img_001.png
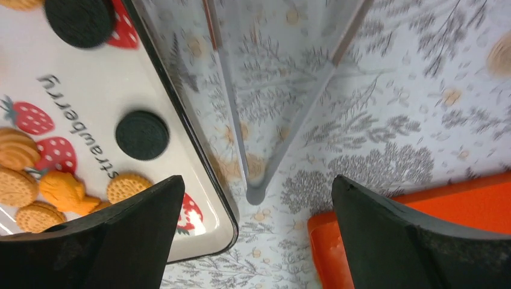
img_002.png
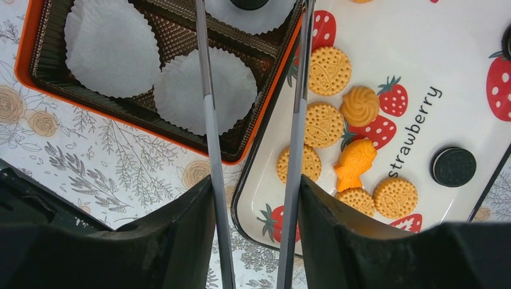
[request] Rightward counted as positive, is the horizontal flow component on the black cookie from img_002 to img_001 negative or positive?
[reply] negative
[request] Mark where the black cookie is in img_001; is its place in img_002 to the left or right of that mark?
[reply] right
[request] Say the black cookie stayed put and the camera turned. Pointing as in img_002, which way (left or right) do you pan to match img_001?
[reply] right
